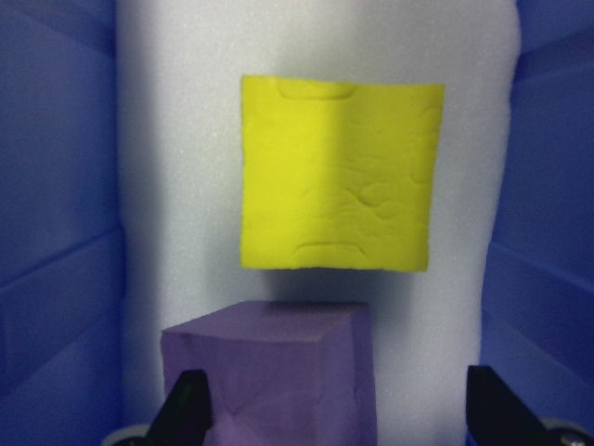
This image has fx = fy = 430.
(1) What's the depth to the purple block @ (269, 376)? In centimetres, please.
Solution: 12.7 cm
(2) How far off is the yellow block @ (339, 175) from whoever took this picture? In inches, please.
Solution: 5.1 in
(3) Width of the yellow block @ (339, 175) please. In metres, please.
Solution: 0.057 m
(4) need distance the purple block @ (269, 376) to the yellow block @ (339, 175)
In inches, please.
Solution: 2.5 in
